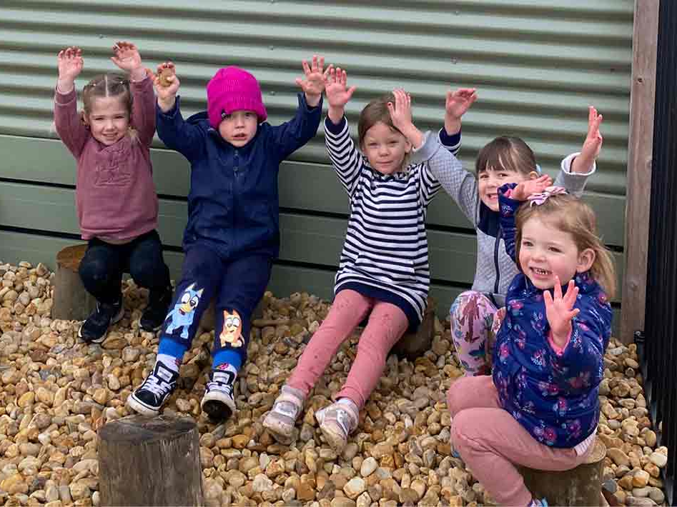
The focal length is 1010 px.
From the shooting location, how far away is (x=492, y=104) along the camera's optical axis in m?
4.97

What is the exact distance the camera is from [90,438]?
4216 millimetres

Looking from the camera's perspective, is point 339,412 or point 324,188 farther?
point 324,188

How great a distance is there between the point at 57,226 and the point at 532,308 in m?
3.31

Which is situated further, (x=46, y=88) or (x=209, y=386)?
(x=46, y=88)

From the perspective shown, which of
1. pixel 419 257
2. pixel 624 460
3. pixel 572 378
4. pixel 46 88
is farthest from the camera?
pixel 46 88

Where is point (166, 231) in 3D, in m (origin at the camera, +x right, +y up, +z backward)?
(-0.95, 0.12, -5.57)

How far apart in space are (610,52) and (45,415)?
10.1 ft

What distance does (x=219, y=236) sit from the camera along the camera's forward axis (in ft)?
16.1

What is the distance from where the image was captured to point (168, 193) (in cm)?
552

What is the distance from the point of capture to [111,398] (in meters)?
4.55

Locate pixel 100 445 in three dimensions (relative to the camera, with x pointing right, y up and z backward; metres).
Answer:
(-0.84, -0.68, -3.55)

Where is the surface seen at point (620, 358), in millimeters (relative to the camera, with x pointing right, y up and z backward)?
(1351, -505, -4839)

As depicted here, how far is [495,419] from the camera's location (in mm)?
3513

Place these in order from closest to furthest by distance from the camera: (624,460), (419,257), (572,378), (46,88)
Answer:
(572,378)
(624,460)
(419,257)
(46,88)

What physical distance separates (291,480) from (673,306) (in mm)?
1607

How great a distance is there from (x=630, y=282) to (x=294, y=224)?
1.74m

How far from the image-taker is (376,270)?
15.4 ft

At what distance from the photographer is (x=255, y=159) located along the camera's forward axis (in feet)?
16.2

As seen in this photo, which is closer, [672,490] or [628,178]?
[672,490]

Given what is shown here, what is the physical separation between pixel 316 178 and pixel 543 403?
2.24 m

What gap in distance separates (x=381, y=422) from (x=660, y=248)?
1.40 meters

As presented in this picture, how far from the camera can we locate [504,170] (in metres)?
4.18
